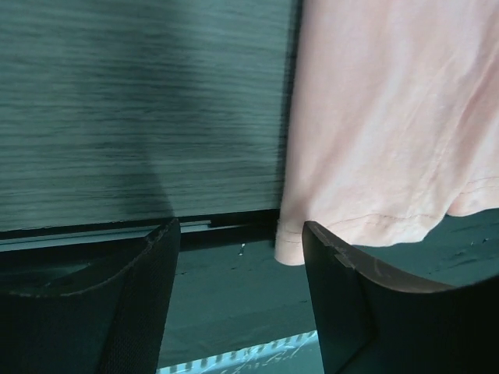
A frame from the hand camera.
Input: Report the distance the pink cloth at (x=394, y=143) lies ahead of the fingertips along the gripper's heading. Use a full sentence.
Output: Looking down the gripper's axis, the fingertips are behind the pink cloth at (x=394, y=143) by 0.036 m.
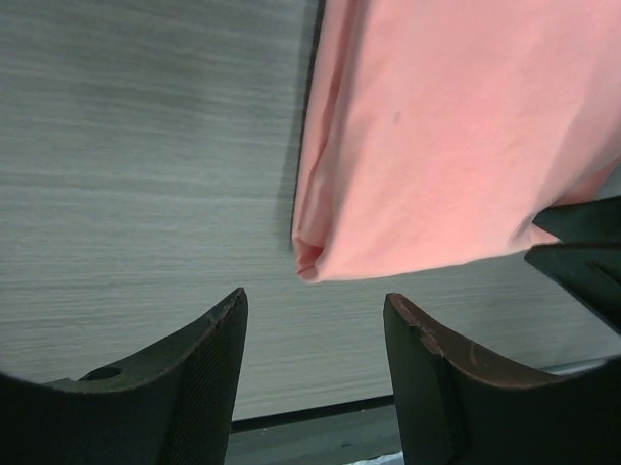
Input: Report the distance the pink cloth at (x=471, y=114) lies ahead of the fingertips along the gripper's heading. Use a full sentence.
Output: Looking down the gripper's axis, the fingertips are behind the pink cloth at (x=471, y=114) by 0.108 m.
